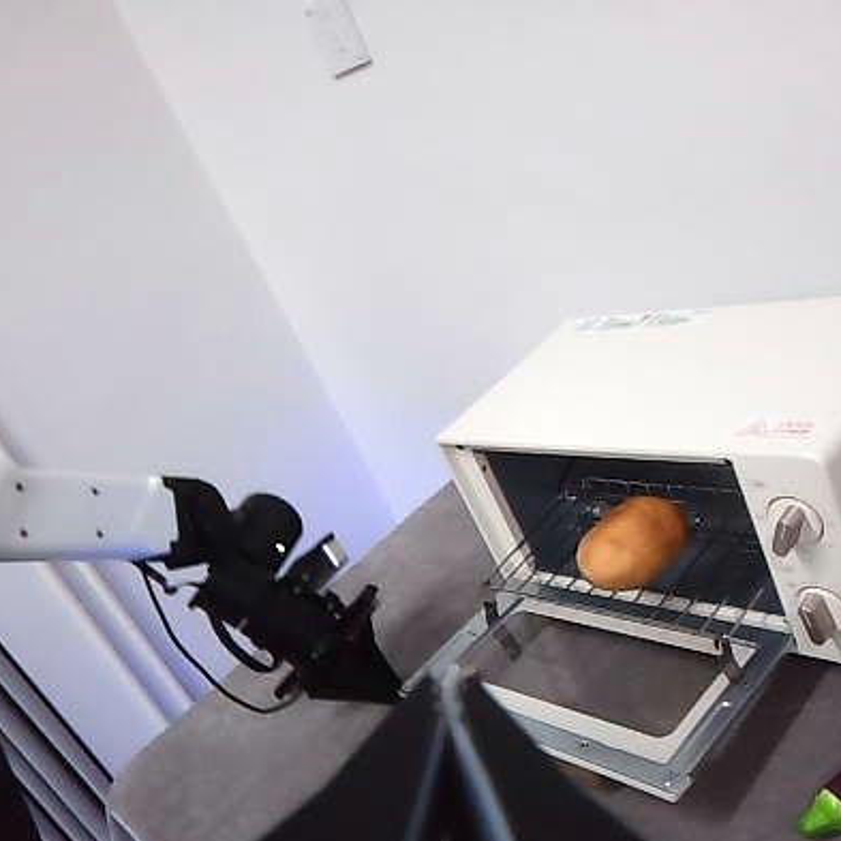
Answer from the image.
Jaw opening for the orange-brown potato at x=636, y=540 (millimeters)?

57 millimeters

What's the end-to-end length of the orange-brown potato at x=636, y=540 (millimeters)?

85 millimeters

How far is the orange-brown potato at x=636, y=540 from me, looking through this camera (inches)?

28.0 inches

